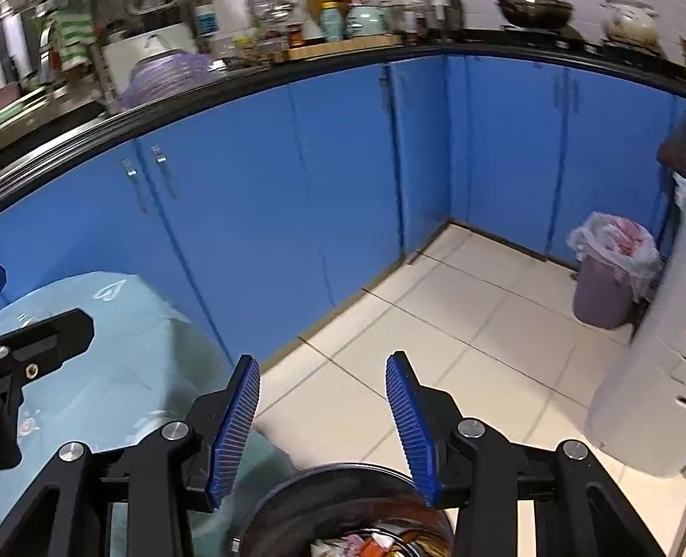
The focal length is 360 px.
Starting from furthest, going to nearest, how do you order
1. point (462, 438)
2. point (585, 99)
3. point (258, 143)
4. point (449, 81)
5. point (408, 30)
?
point (408, 30) > point (449, 81) > point (585, 99) > point (258, 143) > point (462, 438)

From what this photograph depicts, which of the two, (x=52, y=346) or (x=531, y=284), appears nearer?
(x=52, y=346)

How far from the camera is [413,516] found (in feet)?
1.268

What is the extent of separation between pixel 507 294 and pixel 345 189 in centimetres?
66.5

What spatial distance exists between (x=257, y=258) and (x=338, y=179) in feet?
1.023

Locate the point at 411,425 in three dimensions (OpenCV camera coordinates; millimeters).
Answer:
(17, 37, 84)

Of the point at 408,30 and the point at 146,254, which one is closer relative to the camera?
the point at 146,254

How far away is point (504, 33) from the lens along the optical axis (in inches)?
42.83

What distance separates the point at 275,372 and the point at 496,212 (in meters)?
1.014

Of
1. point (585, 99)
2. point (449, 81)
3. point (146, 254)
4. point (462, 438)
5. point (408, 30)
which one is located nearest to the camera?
point (462, 438)

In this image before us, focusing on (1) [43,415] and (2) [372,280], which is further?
(2) [372,280]

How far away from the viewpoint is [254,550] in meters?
0.317

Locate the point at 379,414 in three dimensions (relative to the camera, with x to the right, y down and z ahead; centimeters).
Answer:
(9.7, 35.1, 88.5)

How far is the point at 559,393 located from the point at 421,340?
1.484 ft

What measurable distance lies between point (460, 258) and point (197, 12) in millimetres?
1320

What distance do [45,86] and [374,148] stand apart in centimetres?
97.0

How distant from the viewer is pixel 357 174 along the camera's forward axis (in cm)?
100.9

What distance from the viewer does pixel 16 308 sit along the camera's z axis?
0.427 meters

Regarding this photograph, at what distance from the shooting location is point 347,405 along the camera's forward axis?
920 millimetres

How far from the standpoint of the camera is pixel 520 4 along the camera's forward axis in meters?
0.898

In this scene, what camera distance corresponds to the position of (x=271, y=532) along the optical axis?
356 millimetres

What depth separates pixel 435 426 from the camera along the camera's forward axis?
7.8 centimetres

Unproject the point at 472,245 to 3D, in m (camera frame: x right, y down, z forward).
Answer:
(0.530, -0.133, 1.410)
